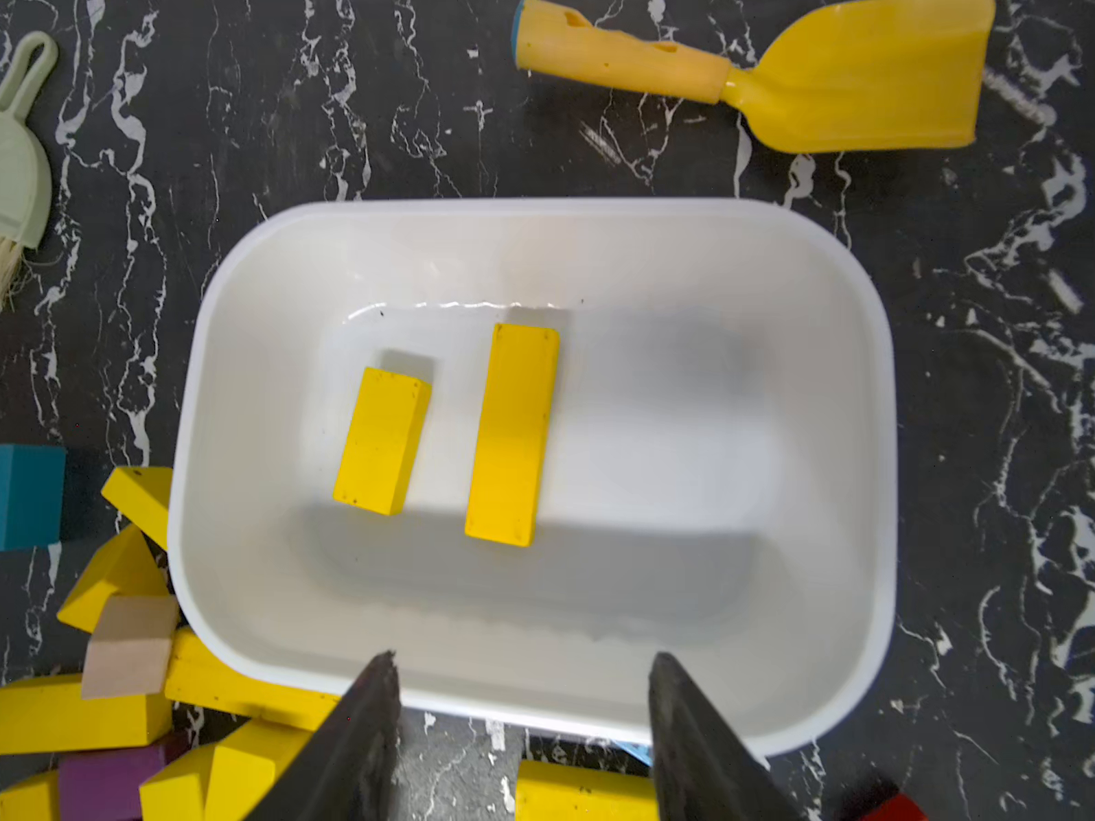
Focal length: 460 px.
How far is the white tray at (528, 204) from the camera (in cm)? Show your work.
Physical size ≈ 24.5 cm
Edge pixels: (181, 419), (896, 493)
Size in the image = sqrt((896 - 181)^2 + (493 - 419)^2) = 719 px
Distance = focal length * physical size / size in the image = 460 * 24.5 / 719 = 15.7 cm
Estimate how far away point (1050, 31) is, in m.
0.208
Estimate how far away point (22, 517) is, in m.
0.236
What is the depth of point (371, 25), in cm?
26.0
